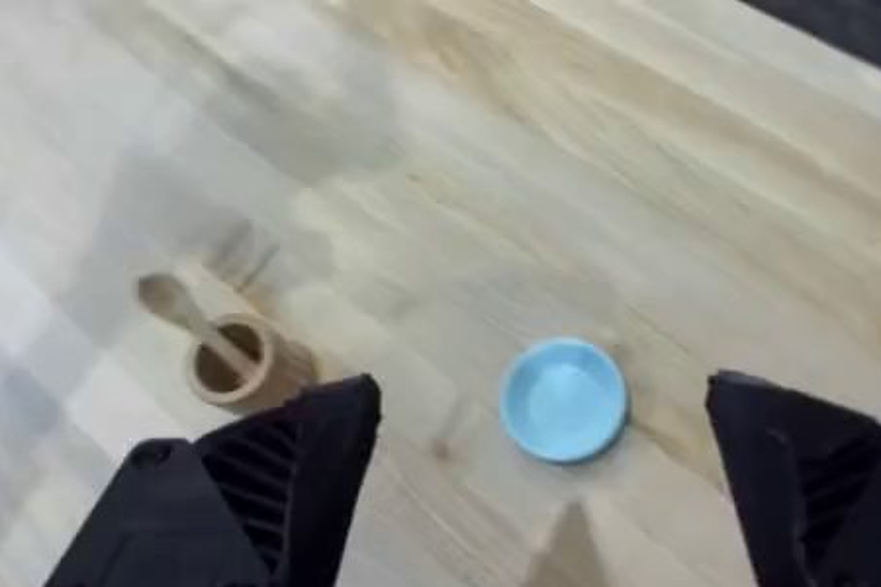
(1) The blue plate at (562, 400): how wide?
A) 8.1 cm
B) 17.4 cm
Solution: A) 8.1 cm
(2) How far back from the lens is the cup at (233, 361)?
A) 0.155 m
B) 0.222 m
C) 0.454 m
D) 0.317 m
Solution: C) 0.454 m
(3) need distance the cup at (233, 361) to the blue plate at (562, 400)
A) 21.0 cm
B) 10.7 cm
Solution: A) 21.0 cm
